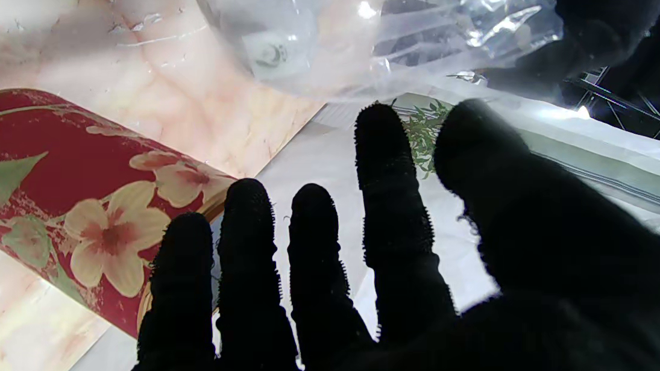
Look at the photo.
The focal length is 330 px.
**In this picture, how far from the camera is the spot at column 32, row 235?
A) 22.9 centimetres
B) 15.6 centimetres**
B) 15.6 centimetres

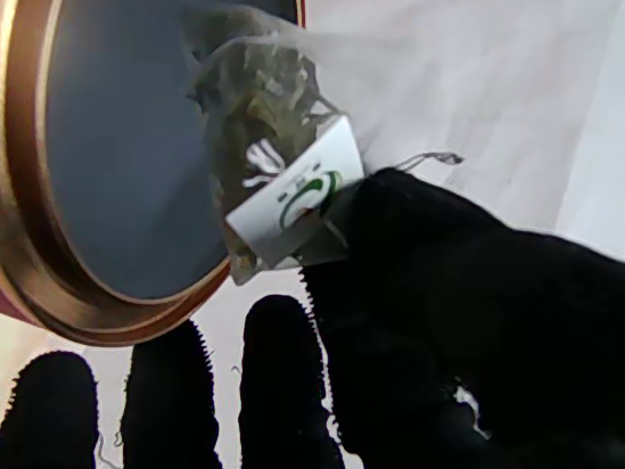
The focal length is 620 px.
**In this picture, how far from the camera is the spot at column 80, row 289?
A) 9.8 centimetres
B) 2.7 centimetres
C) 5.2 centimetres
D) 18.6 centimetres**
A) 9.8 centimetres

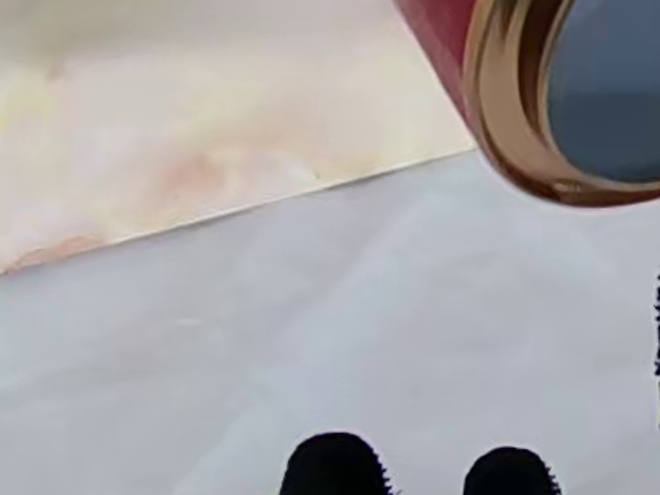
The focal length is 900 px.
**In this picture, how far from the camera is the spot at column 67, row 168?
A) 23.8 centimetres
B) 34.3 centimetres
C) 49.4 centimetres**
B) 34.3 centimetres

